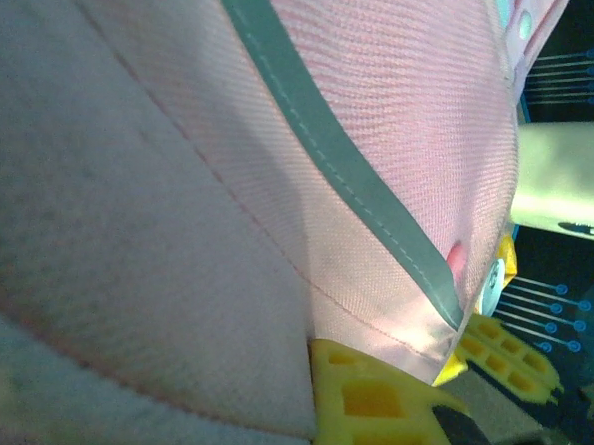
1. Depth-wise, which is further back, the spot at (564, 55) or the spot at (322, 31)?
It would be the spot at (564, 55).
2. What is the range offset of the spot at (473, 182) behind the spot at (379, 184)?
That's about 5.0 centimeters.
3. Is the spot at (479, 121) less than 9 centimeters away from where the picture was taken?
No
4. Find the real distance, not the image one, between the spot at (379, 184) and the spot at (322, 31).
Roughly 4.3 centimeters.
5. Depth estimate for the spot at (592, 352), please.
Estimated at 65.5 centimeters.
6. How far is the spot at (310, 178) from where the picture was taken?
Somewhere near 9.1 centimeters.
